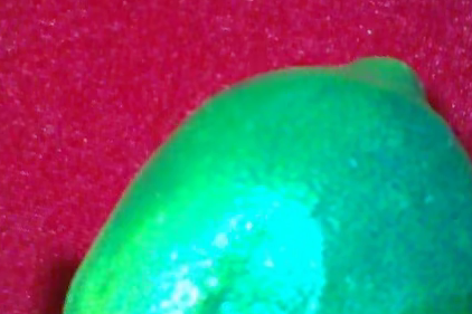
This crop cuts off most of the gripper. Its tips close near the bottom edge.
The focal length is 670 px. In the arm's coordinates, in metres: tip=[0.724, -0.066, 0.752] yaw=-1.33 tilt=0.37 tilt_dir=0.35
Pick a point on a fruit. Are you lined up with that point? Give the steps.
Fruit: at (304, 243)
Going straight down, the gripper lands at: (237, 302)
Gap right in the picture ≈ 0.010 m
Gap up in the picture ≈ 0.015 m
Picture right, in the arm's axes = (cos(yaw), sin(yaw)) = (cos(-1.33), sin(-1.33)) = (0.238, -0.971)
Picture up, in the arm's axes = (-sin(yaw), cos(yaw)) = (0.971, 0.238)
Move = gap right * picture right + gap up * picture up = 0.010 * (0.238, -0.971) + 0.015 * (0.971, 0.238) = (0.017, -0.006) m
Target = tip + move = (0.724, -0.066) + (0.017, -0.006) = (0.741, -0.072) m
Length of the move = sqrt(0.017^2 + (-0.006)^2) = 0.018 m
Lined up (within 0.02 m)? 0.018 < 0.02, so yes
